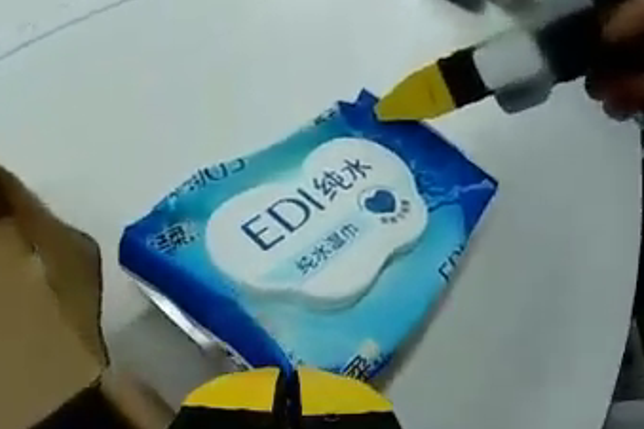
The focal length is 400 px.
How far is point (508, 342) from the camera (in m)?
0.22
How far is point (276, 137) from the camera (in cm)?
28.0
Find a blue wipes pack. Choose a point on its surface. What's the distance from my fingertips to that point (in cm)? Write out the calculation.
Where the fingertips would meet: pixel (282, 338), depth ≈ 12.4 cm
Blue wipes pack: pixel (312, 249), depth ≈ 16.3 cm
Ahead = object depth - fingertip depth = 16.3 - 12.4 = 3.9 cm
Right of the fingertips ≈ 1.2 cm
Down from the fingertips ≈ -2.4 cm
Distance = sqrt(ahead^2 + right^2 + down^2) = sqrt(3.9^2 + 1.2^2 + (-2.4)^2) = 4.7 cm
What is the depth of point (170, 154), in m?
0.25
